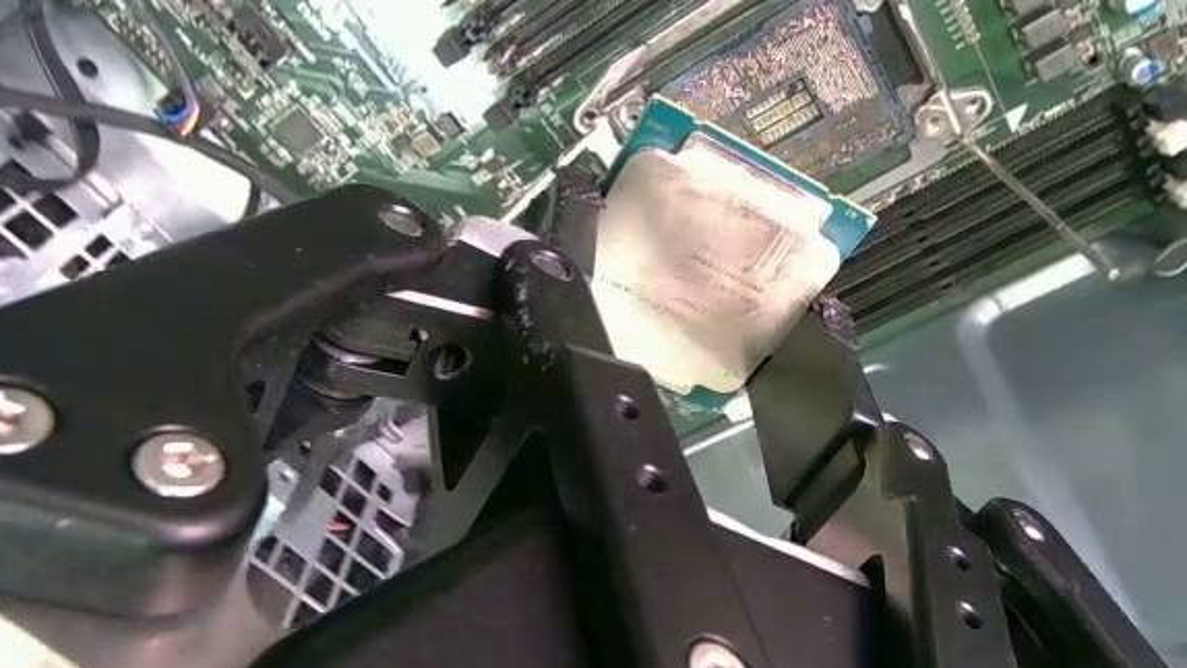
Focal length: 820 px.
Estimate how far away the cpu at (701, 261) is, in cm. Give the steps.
True size ≈ 4.1 cm
Endpoints: (601, 205), (799, 317)
Size in the image = sqrt((799 - 601)^2 + (317 - 205)^2) = 227 px
Distance = focal length * true size / size in the image = 820 * 4.1 / 227 = 14.8 cm
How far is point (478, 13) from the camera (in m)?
0.214
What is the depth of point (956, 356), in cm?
25.9
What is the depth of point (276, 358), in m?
0.082
